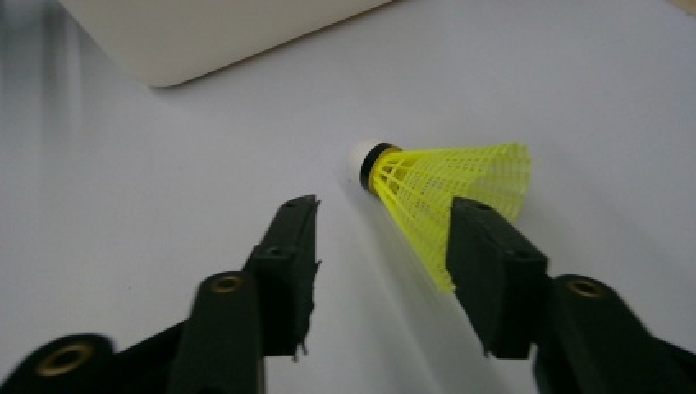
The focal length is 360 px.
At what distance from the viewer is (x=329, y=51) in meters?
0.249

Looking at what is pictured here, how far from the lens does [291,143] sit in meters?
0.214

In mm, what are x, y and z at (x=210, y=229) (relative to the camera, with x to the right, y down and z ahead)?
(-73, 17, 192)

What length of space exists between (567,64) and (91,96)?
12.81 inches

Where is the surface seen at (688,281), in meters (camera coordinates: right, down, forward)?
(0.145, 0.035, 0.150)

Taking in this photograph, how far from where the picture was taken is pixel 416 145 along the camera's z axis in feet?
0.662

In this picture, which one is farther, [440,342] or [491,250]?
[440,342]

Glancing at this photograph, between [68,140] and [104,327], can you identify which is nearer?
[104,327]

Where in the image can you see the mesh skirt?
[447, 184]

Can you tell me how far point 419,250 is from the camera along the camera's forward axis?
0.461 ft

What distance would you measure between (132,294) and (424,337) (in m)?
0.145

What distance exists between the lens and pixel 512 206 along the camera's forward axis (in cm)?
16.5

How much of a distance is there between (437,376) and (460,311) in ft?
0.094

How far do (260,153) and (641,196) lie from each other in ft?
0.656

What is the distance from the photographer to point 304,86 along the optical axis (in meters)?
0.235

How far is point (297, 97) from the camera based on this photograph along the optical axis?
9.11 inches

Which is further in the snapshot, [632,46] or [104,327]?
[632,46]

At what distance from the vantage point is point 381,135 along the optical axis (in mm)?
208
